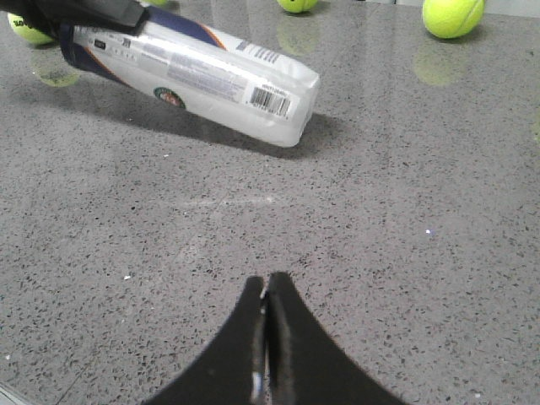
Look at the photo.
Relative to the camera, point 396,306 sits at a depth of 0.253 m.
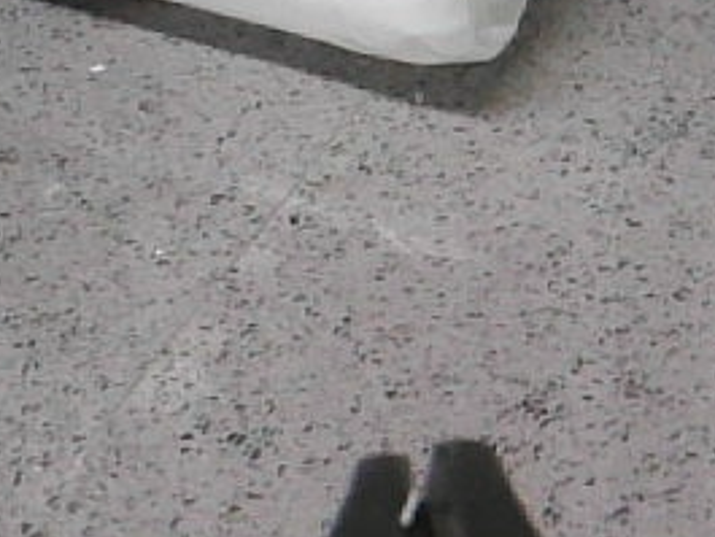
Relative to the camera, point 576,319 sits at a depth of 0.298 m.
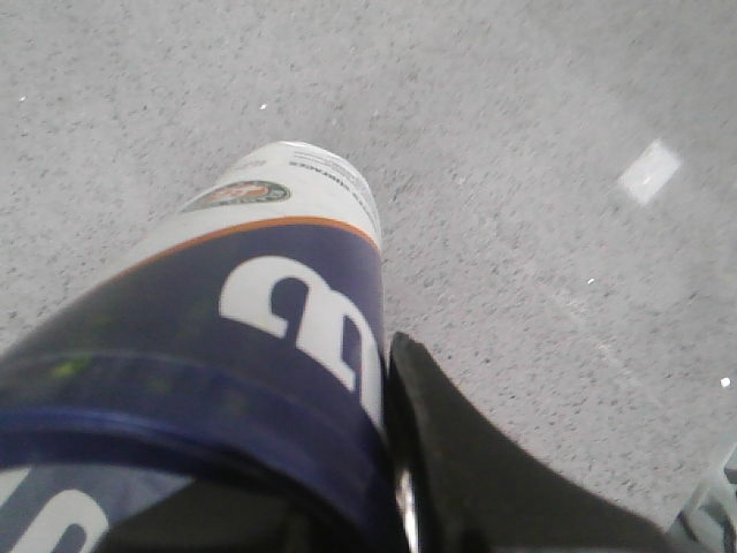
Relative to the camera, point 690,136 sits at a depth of 0.410 m.
